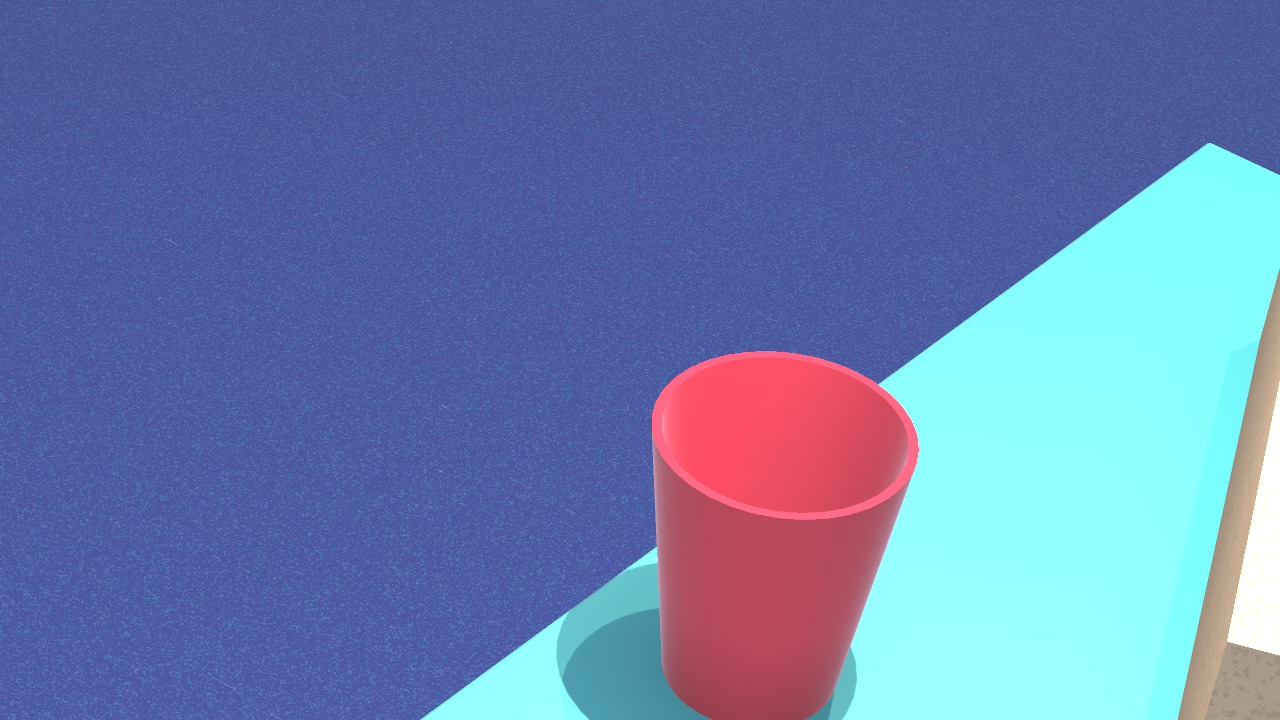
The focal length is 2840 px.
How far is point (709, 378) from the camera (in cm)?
87.6
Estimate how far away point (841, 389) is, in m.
0.880
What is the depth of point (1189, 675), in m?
0.900
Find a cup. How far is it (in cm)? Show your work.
Position in the image: (760, 569)
Endpoints: (656, 535), (890, 535)
Apparent span = 890 - 656 = 234 px
Physical span: about 7.1 cm
Depth = focal length * physical span / apparent span = 2840 * 7.1 / 234 = 86.2 cm
